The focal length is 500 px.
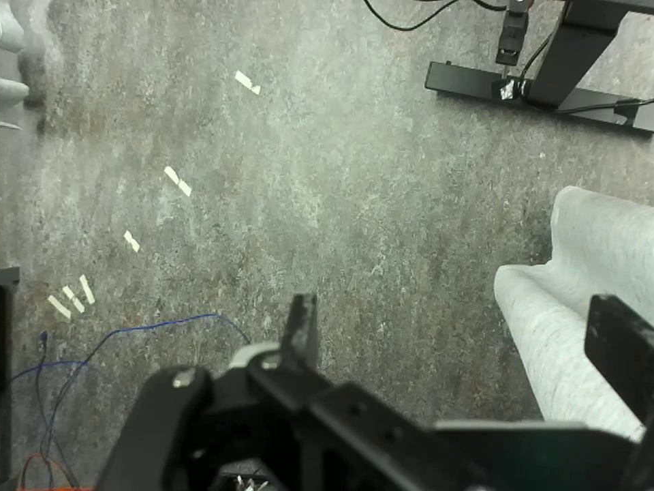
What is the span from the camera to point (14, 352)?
192.8cm

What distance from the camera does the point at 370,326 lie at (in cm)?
148.1

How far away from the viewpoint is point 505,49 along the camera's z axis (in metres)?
1.178

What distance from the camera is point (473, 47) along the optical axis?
1.338 meters

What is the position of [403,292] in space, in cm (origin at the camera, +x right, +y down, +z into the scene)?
(22.3, 13.8, 144.1)

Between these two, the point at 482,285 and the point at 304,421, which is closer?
the point at 304,421

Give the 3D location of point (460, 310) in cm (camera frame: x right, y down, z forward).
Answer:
(37.8, 18.5, 139.9)

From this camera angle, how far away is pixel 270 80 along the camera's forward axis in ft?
4.994

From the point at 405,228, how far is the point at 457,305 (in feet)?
0.862

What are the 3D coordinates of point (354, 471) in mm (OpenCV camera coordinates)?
(5, 38, 85)

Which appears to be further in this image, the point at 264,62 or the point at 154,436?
the point at 264,62

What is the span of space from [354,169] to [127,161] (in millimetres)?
780

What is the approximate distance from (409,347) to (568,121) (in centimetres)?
75.4

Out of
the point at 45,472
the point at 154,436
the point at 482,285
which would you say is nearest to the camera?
the point at 154,436

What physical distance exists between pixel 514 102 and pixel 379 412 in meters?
1.347

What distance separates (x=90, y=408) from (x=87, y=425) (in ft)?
0.231

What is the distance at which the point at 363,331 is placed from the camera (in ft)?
4.883

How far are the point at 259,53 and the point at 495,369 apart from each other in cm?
115.9

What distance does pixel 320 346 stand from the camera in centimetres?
153.5

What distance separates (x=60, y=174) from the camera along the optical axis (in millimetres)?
1786

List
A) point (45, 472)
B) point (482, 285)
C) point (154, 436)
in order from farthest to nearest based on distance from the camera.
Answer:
point (45, 472) > point (482, 285) > point (154, 436)

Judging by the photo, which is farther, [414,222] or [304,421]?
[414,222]

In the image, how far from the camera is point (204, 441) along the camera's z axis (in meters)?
0.110
